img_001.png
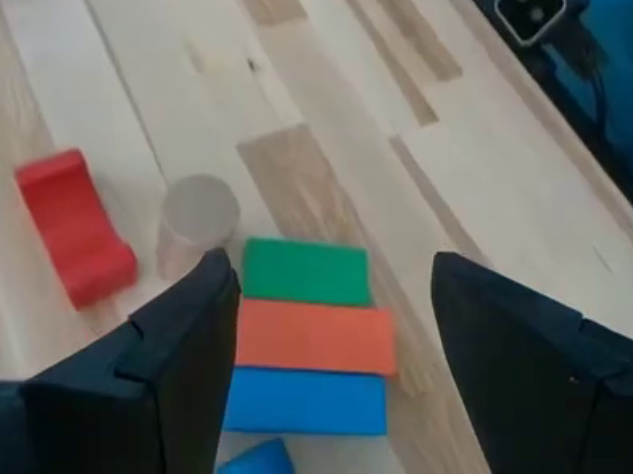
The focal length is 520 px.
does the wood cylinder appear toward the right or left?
Left
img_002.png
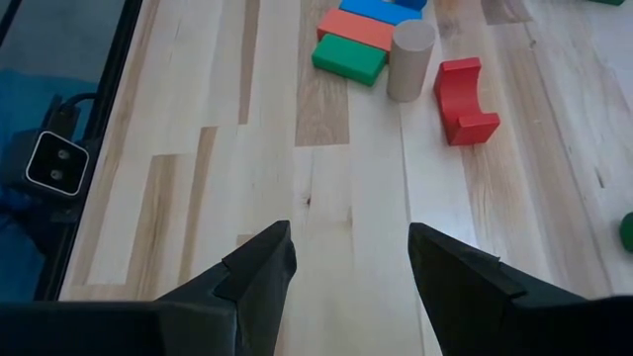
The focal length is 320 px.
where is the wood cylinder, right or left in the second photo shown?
Right
